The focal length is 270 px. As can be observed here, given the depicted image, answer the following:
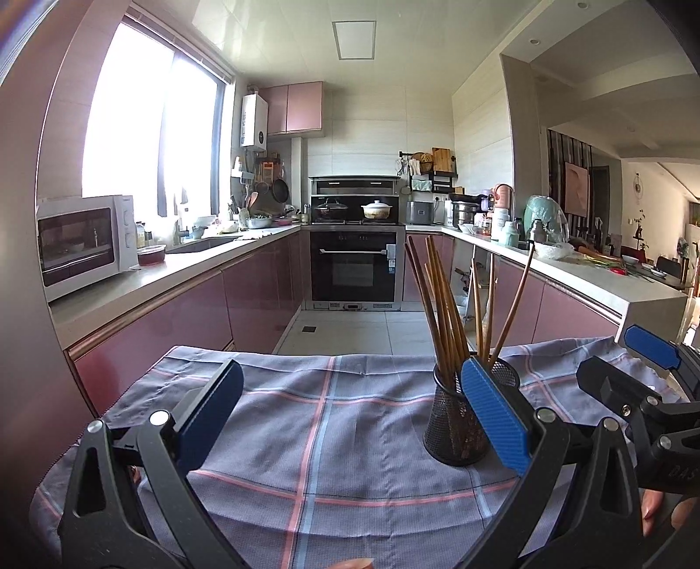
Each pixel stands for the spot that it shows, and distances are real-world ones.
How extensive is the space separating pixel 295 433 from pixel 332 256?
7.018ft

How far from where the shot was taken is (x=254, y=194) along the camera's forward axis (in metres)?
2.107

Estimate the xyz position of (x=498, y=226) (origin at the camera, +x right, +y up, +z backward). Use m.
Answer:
(0.969, 0.375, -1.567)

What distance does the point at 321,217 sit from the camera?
2.428 metres

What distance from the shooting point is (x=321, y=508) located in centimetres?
17.6

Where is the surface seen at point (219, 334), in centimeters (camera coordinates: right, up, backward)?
(-51.4, -19.8, -93.9)

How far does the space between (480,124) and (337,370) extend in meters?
2.371

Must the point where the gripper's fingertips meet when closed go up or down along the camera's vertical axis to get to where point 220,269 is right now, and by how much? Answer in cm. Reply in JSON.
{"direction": "up", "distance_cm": 8.9}

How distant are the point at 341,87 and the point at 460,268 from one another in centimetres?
223.4

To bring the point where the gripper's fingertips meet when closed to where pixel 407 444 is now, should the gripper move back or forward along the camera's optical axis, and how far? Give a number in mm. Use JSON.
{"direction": "forward", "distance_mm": 126}

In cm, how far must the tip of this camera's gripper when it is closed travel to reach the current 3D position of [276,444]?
20.3

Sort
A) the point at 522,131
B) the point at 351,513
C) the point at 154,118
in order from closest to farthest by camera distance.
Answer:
1. the point at 351,513
2. the point at 154,118
3. the point at 522,131

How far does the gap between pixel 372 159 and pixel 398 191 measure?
43.3cm

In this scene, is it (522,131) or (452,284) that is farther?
(452,284)

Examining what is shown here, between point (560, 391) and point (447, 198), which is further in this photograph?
point (447, 198)

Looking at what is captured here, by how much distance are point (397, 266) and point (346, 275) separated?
1.490ft

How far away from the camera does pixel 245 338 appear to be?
1.196m

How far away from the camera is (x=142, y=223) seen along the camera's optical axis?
1.038 metres

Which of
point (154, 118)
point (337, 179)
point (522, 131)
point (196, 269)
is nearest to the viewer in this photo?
point (196, 269)

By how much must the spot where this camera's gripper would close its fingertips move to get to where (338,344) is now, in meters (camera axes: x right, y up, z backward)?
(-0.100, -0.402, -1.770)

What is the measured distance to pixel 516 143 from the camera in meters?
1.394

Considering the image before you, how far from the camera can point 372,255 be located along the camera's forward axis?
234.6 centimetres

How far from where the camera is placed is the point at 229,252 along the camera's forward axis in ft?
3.375

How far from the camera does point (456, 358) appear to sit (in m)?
0.247

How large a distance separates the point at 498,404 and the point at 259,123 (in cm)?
271.6

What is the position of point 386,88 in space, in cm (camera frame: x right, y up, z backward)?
(37.3, 209.7, -233.6)

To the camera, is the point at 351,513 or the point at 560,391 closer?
the point at 351,513
